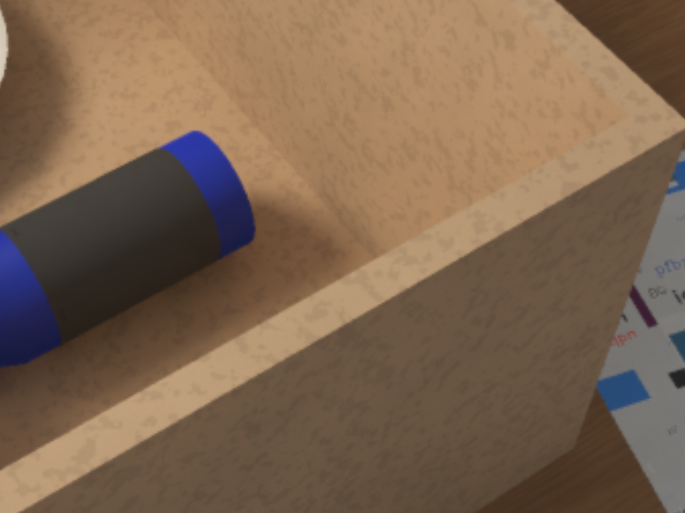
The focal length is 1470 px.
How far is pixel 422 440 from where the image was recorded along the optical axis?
1.385 feet

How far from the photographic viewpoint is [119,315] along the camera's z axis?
539 mm

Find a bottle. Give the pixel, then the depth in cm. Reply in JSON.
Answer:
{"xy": [68, 266], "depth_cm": 49.9}

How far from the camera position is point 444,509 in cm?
47.9

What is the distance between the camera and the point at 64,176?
57.6cm

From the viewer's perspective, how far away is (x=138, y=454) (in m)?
0.322

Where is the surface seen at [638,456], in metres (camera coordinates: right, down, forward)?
(0.104, 0.070, 0.516)

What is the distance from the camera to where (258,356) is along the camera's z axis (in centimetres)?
33.4

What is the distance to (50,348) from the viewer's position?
51.0 centimetres

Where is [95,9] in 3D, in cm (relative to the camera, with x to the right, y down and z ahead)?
(-10.5, -10.5, 63.1)

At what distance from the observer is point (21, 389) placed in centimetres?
51.8
